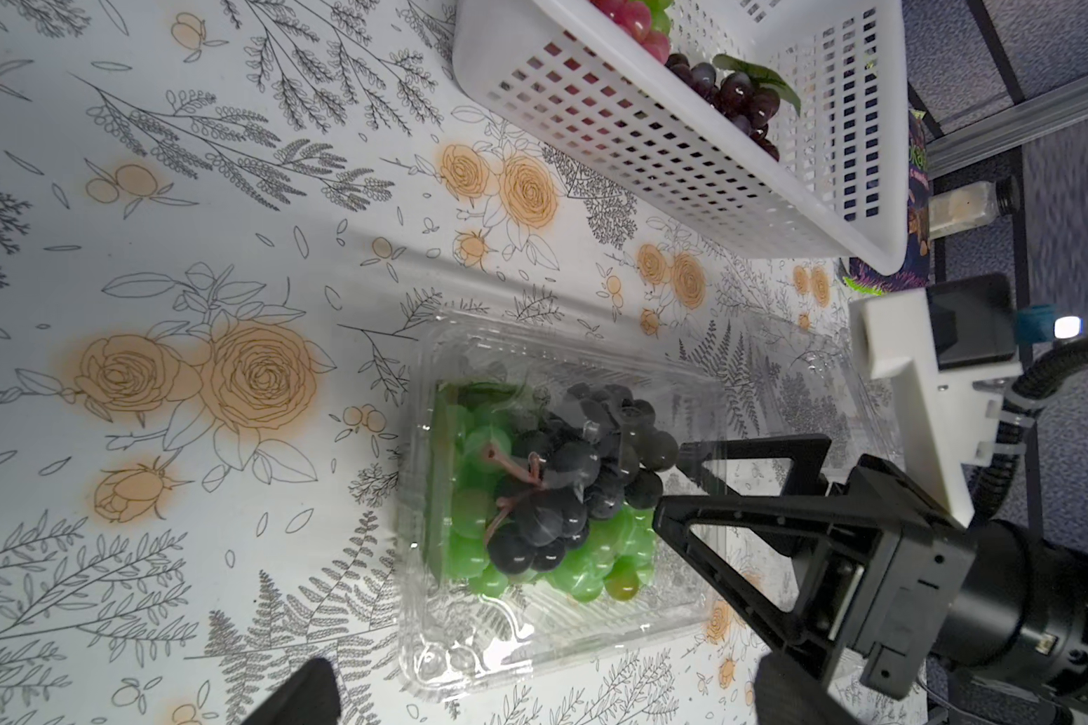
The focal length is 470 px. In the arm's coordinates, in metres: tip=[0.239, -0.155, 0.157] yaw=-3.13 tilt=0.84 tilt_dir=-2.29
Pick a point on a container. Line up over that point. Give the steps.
Container: pixel (474, 642)
Spot straight below the gripper: (347, 563)
Gap right in the picture ~ 0.063 m
Gap up in the picture ~ -0.044 m
Picture right, in the arm's axes = (cos(yaw), sin(yaw)) = (cos(-3.13), sin(-3.13)) = (-1.000, -0.012)
Picture up, in the arm's axes = (-sin(yaw), cos(yaw)) = (0.012, -1.000)
Move = gap right * picture right + gap up * picture up = 0.063 * (-1.000, -0.012) + (-0.044) * (0.012, -1.000) = (-0.064, 0.043) m
Target = tip + move = (0.239, -0.155) + (-0.064, 0.043) = (0.175, -0.112) m
Distance to move = sqrt((-0.064)**2 + 0.043**2) = 0.077 m
Lined up before moving (within 0.02 m)? 0.077 >= 0.02, so no
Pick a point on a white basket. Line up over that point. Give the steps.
White basket: pixel (549, 64)
Spot straight below the gripper: (347, 563)
Gap right in the picture ~ 0.056 m
Gap up in the picture ~ 0.202 m
Picture right, in the arm's axes = (cos(yaw), sin(yaw)) = (cos(-3.13), sin(-3.13)) = (-1.000, -0.012)
Picture up, in the arm's axes = (-sin(yaw), cos(yaw)) = (0.012, -1.000)
Move = gap right * picture right + gap up * picture up = 0.056 * (-1.000, -0.012) + 0.202 * (0.012, -1.000) = (-0.054, -0.203) m
Target = tip + move = (0.239, -0.155) + (-0.054, -0.203) = (0.185, -0.358) m
Distance to move = sqrt((-0.054)**2 + (-0.203)**2) = 0.210 m
Lined up before moving (within 0.02 m)? 0.210 >= 0.02, so no
